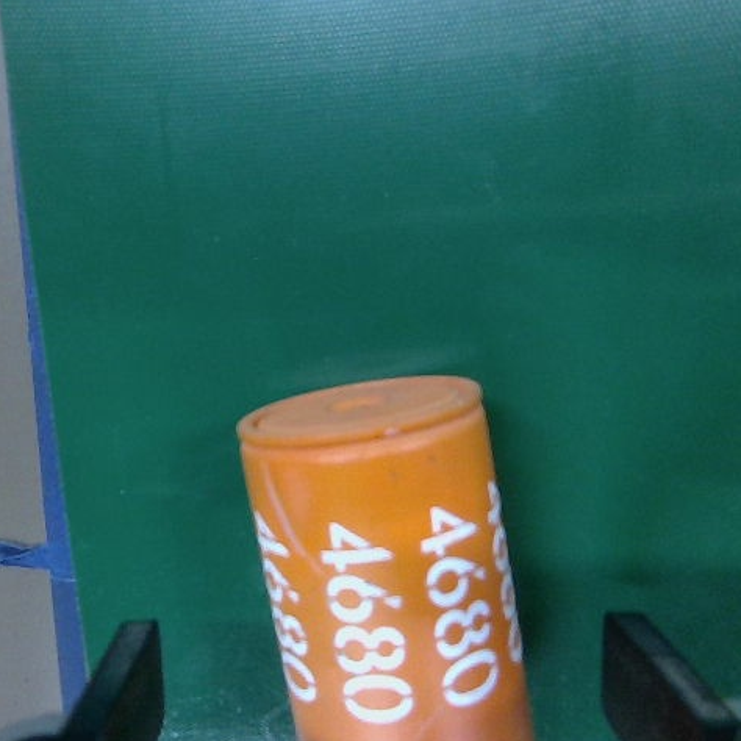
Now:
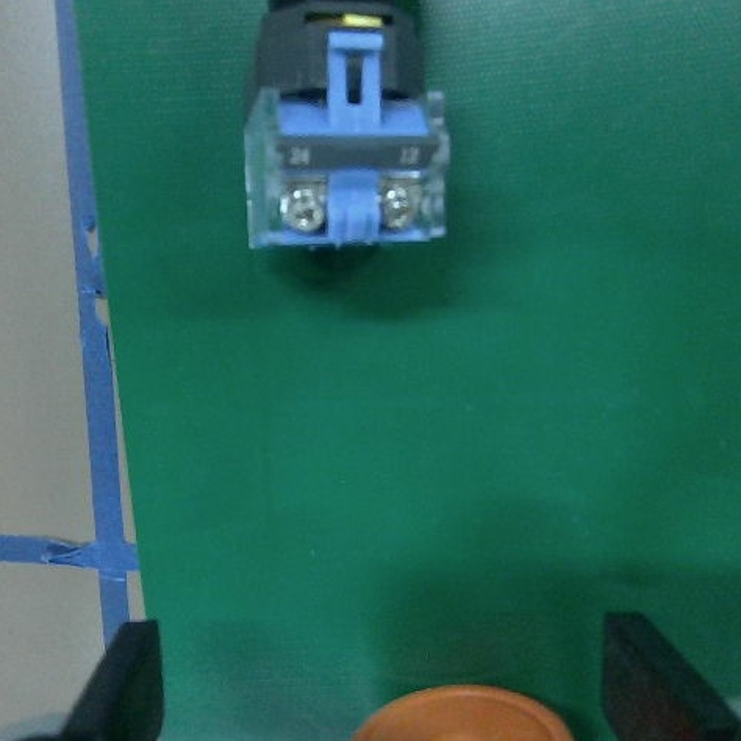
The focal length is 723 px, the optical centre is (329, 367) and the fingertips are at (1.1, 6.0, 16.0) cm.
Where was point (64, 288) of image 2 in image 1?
[11, 291]
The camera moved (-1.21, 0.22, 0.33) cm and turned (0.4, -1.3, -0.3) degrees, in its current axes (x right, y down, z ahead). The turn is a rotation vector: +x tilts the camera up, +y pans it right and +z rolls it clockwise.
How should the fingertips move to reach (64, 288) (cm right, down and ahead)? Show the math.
Match in image 1: (11, 291)
Lens distortion: small
Corrected for the turn = (11, 291) rotated by (-0.4, 1.3, 0.3) degrees = (31, 295)
Parallax in x = 31 − 64 = -33 px
Pixels from centre = 31 − 329 = -298 px
Depth = (focal length × move right − pixels from centre × move ahead) ÷ parallax = (723 × (-1.21) − (-298) × 0.33) ÷ (-33) = (-874.83 − (-98.34)) ÷ (-33) = -776.49 ÷ (-33) = 23.5 cm
Right of the camera = (x − centre x) × depth ÷ focal length = (64 − 329) × 23.5 ÷ 723 = -8.6 cm
Down from the camera = (y − centre y) × depth ÷ focal length = (288 − 367) × 23.5 ÷ 723 = -2.6 cm
Offset = (right, down, depth) − fingertips = (-8.6, -2.6, 23.5) − (1.1, 6.0, 16.0) = (-9.7, -8.6, 7.5) cm
Is that point where the fingertips would close? no
